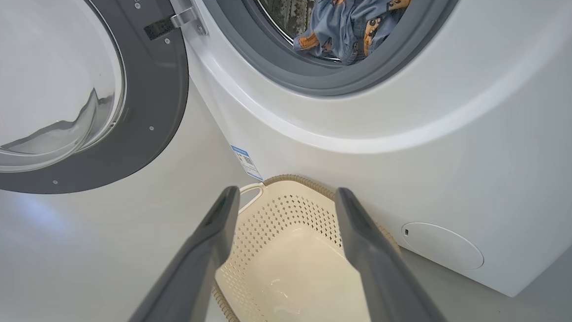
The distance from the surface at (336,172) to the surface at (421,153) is 14 cm.
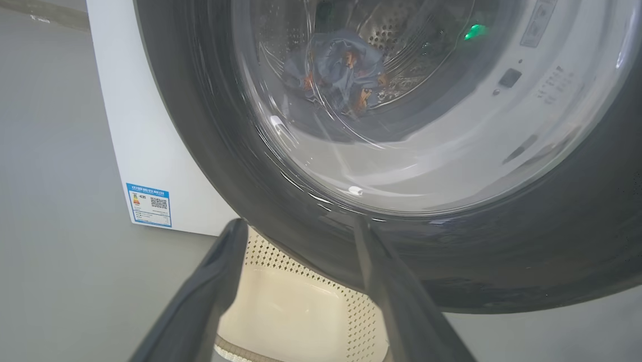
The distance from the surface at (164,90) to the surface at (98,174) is 42 cm.
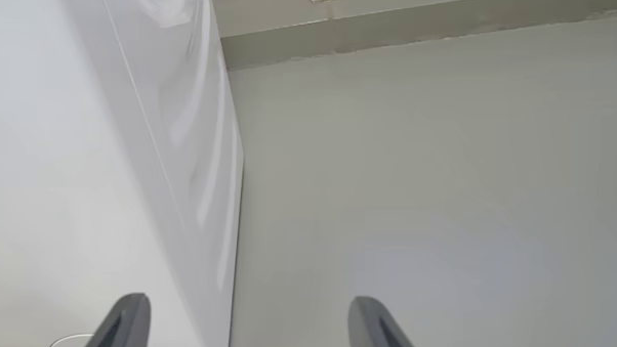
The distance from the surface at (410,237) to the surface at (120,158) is 42 cm.
